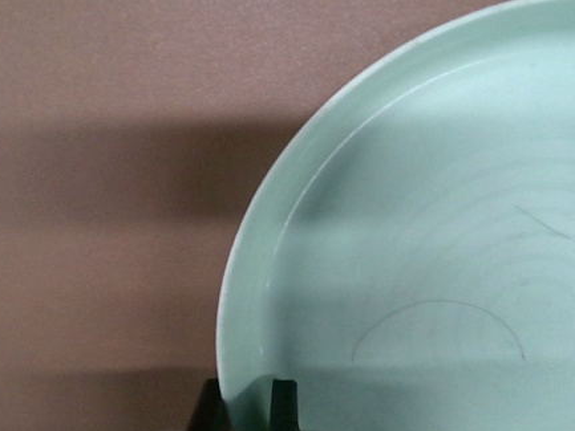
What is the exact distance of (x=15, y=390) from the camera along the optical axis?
0.503ft

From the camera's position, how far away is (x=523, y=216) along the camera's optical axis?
0.147 metres

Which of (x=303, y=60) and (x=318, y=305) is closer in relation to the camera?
(x=303, y=60)

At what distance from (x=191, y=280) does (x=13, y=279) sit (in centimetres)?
5.1

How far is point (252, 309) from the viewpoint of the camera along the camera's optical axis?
150 millimetres

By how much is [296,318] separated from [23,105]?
3.77 inches

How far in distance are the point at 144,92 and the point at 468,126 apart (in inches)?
3.40

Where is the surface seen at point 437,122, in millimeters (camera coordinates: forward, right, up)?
(140, 41, 25)

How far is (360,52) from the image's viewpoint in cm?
12.8

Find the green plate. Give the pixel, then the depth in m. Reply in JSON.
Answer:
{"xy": [477, 277], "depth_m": 0.152}

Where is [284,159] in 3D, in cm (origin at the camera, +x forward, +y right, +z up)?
(13.2, -0.1, 1.4)

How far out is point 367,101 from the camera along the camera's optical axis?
134 mm

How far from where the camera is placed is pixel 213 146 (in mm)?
135

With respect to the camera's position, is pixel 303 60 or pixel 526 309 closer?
pixel 303 60

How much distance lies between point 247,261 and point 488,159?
0.237 feet

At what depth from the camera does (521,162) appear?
0.469ft

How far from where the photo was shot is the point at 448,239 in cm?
14.9
